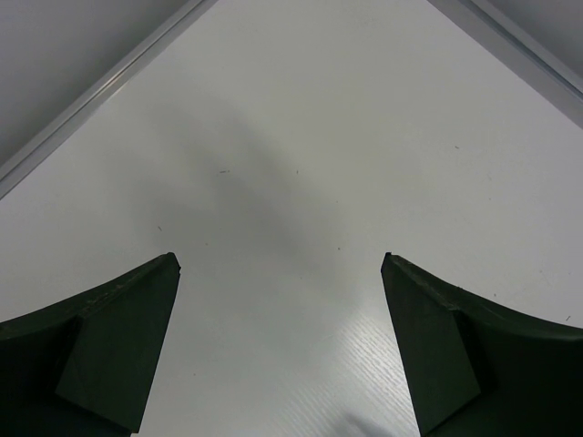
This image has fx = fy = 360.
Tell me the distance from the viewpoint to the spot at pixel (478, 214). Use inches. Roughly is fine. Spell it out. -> twelve inches
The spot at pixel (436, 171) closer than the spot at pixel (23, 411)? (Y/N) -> N
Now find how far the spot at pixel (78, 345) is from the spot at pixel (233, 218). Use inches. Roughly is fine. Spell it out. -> nine inches
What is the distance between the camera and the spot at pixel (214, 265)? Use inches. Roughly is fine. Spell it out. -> twelve inches
